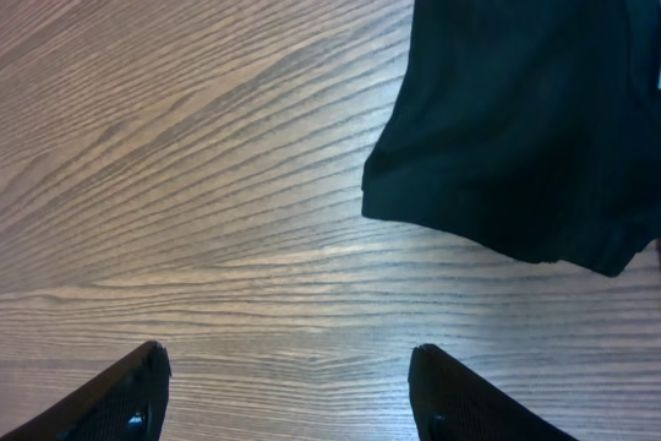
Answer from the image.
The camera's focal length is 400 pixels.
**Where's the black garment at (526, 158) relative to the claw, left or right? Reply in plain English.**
Right, that's it.

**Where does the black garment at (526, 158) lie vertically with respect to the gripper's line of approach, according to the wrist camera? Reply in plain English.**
Move 19 millimeters up.

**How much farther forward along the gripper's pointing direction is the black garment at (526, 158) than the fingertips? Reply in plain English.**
113 millimeters or so.

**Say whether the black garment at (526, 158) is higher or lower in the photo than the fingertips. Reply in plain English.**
In the photo, the black garment at (526, 158) appears higher than the fingertips.

